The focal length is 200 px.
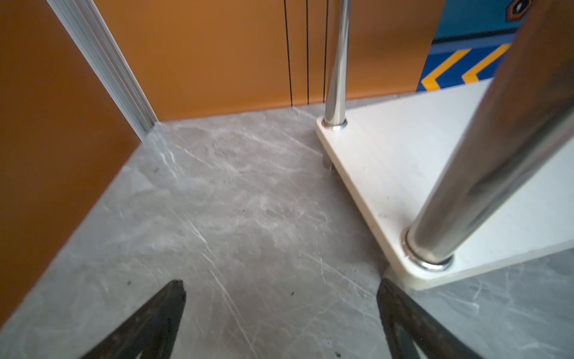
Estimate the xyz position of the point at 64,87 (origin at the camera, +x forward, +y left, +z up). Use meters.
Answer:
(0.306, 0.329, 0.125)

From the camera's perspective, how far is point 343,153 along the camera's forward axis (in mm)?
210

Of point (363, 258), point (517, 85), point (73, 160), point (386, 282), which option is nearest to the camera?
point (517, 85)

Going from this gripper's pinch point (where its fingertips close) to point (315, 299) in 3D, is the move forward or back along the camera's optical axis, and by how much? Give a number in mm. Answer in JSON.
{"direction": "forward", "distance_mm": 87}

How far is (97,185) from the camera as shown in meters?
0.329

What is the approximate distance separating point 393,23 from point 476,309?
16.43 inches

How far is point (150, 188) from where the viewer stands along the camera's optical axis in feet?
1.004

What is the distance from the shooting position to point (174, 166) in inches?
13.28

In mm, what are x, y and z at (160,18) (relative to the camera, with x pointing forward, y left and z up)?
(356, 211, 260)

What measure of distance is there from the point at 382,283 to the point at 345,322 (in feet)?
0.338

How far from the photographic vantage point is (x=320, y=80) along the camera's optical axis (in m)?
0.431

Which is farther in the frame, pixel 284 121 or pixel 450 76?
pixel 450 76

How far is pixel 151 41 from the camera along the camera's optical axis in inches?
14.93

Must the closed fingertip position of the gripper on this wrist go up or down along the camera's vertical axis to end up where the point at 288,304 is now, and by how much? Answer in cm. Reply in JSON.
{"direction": "down", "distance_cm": 5.7}

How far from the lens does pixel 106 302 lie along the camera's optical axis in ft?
0.659

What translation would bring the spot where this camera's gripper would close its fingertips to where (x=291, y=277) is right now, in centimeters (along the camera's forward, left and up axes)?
(10.2, -1.2, -4.2)

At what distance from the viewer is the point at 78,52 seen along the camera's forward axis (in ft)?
1.123

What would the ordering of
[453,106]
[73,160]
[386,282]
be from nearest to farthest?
[386,282] < [453,106] < [73,160]

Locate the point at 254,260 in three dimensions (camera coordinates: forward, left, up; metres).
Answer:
(0.212, 0.027, -0.084)

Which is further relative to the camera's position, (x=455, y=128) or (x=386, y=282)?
(x=455, y=128)

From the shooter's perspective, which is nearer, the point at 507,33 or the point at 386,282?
the point at 386,282

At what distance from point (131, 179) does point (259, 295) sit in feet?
0.913

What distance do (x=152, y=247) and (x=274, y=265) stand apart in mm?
148

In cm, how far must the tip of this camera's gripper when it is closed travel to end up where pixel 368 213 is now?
10.4

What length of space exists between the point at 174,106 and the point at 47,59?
19.7 centimetres

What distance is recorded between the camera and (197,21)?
360 mm

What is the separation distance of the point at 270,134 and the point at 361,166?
207 millimetres
